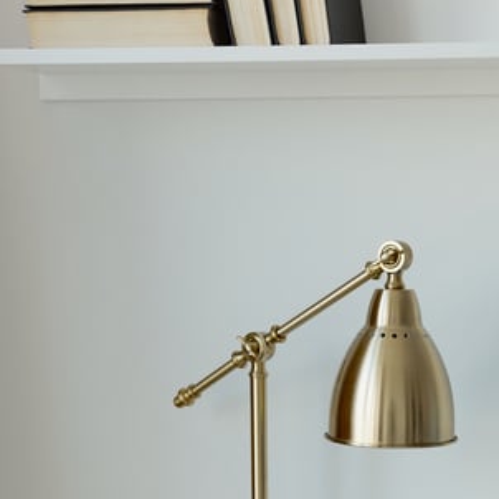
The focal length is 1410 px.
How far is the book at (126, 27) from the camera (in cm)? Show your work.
Edge pixels: (27, 29), (223, 25)
True span ≈ 22.0 cm
Apparent span = √((223 − 27)² + (29 − 25)²) = 196 px
Depth = focal length × true span ÷ apparent span = 1410 × 22.0 ÷ 196 = 158.3 cm
